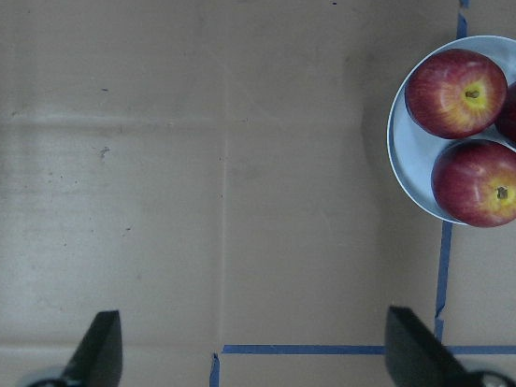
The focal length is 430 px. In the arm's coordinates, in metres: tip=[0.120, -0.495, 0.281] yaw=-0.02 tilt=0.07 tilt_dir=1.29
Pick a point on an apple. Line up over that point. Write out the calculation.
Apple: pixel (456, 90)
Spot straight below the gripper: (227, 206)
Offset right in the image ≈ 0.190 m
Offset up in the image ≈ 0.104 m
Image right, in the arm's axes = (cos(yaw), sin(yaw)) = (cos(-0.02), sin(-0.02)) = (1.000, -0.020)
Image up, in the arm's axes = (-sin(yaw), cos(yaw)) = (0.020, 1.000)
Move = offset right × image right + offset up × image up = 0.190 × (1.000, -0.020) + 0.104 × (0.020, 1.000) = (0.192, 0.100) m
Goal = tip + move = (0.120, -0.495) + (0.192, 0.100) = (0.312, -0.395) m
Length of the move = √(0.192² + 0.100²) = 0.216 m
Already lined up (within 0.02 m)? 0.216 ≥ 0.02, so no
